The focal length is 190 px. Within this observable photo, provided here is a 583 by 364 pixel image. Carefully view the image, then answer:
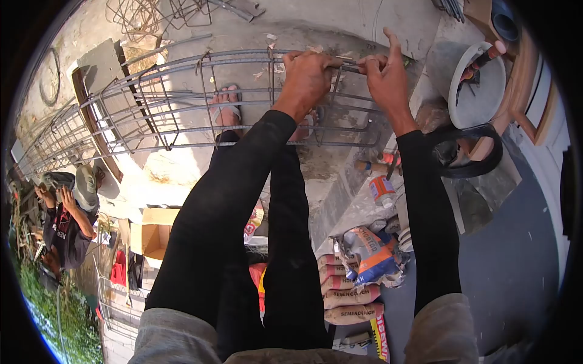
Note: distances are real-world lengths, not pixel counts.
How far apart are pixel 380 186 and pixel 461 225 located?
542mm

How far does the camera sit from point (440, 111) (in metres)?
0.365

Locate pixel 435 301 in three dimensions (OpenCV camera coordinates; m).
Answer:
(0.194, 0.146, 0.159)

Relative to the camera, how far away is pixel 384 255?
914 millimetres

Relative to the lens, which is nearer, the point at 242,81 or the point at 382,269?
the point at 242,81

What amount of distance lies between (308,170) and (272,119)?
0.738 meters

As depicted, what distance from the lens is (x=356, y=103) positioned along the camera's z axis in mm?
626

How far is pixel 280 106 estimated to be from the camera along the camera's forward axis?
269 mm

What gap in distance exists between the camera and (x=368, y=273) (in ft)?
2.905

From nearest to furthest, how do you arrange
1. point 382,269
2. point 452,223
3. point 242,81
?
point 452,223 < point 242,81 < point 382,269

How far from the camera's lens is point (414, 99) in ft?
1.314

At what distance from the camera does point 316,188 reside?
1133 millimetres

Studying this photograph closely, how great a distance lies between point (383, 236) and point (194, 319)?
111.2 cm

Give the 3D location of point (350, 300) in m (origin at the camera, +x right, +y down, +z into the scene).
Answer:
(0.490, 0.876, 1.269)

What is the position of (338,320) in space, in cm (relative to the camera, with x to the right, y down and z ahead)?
(38.5, 102.0, 119.2)

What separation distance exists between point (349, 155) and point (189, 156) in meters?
0.780

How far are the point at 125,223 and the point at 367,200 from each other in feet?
6.490

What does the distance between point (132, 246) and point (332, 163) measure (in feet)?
4.948

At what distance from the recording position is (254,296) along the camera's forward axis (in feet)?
1.543

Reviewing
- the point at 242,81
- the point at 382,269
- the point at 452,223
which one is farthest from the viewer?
the point at 382,269

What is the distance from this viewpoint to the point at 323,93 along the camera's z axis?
280 millimetres
